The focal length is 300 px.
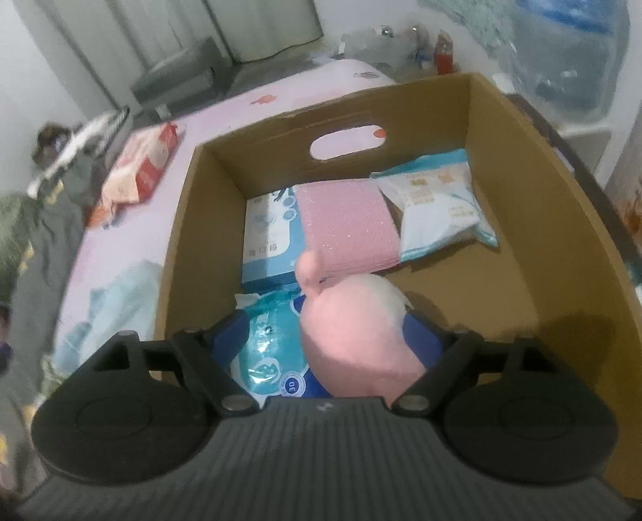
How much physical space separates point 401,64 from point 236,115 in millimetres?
1242

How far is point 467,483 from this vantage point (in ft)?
0.108

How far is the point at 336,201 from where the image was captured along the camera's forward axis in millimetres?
279

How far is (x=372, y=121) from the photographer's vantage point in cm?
26.7

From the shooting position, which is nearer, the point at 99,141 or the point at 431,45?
the point at 99,141

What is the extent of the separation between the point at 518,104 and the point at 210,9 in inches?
85.79

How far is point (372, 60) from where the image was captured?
4.673 ft

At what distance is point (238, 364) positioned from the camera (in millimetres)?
210

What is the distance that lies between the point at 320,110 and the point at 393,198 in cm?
10.6

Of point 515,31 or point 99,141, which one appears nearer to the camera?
point 515,31

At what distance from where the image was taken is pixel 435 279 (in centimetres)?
25.2

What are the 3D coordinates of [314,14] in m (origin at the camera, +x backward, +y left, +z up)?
(-1.661, 0.080, 1.634)

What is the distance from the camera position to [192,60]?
1.353m

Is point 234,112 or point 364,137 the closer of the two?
point 364,137

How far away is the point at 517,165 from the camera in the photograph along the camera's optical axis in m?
0.201

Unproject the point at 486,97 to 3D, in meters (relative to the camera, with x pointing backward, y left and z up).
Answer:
(-0.215, -0.142, 0.131)

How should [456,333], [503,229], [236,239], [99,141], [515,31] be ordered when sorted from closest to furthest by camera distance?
[456,333], [503,229], [236,239], [515,31], [99,141]

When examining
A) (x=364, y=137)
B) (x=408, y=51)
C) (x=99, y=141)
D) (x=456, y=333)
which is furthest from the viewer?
(x=408, y=51)

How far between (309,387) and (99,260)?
43.5 cm

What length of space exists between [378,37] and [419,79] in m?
1.565

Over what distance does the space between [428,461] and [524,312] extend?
22.8 centimetres

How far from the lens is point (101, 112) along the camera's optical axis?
1.945 metres

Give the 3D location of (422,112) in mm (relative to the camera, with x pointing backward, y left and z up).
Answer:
(-261, -93, 129)
